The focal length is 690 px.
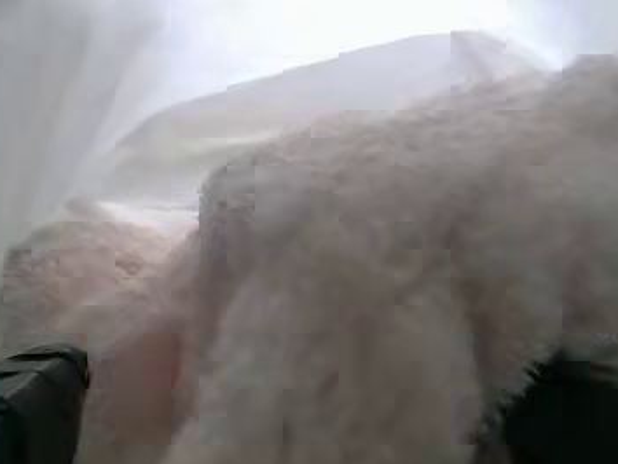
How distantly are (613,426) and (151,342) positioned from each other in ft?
0.205

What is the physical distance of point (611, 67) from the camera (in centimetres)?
9.7

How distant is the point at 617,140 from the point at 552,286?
0.023m

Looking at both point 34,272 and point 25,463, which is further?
point 34,272

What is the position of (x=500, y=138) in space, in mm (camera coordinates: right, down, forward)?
(23, -11, 88)

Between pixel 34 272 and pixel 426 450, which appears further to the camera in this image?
pixel 34 272

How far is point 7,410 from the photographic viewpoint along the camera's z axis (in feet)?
0.221

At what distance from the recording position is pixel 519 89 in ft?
0.318

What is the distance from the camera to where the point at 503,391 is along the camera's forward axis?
0.262 ft

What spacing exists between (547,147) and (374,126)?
0.021 meters

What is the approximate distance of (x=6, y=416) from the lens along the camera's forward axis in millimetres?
67

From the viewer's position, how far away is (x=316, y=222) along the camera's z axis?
0.080 m

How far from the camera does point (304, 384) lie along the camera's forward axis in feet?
0.245

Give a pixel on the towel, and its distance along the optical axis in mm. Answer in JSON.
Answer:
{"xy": [367, 410], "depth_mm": 73}

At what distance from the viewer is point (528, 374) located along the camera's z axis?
0.265ft

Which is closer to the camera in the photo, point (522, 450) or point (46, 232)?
point (522, 450)

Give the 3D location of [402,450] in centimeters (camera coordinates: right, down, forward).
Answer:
(1.0, 2.3, 7.2)

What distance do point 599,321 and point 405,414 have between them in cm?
2.6
